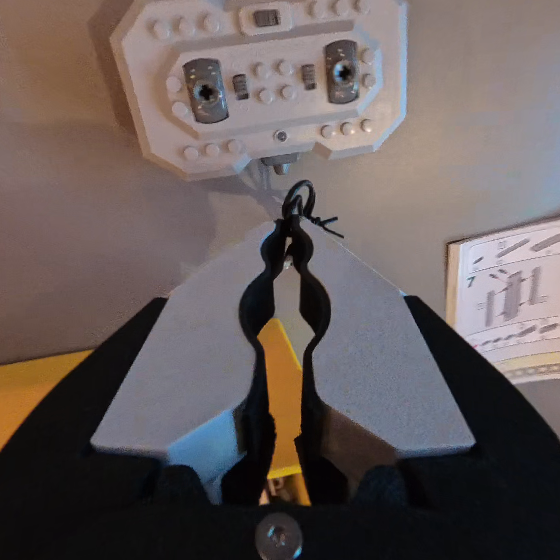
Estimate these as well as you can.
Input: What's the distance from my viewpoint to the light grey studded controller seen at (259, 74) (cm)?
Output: about 13.4 cm
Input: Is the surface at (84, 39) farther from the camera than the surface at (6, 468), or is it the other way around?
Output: the surface at (84, 39)
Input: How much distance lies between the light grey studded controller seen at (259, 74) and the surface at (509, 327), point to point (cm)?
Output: about 22.5 cm
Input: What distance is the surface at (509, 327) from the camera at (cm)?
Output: about 26.0 cm
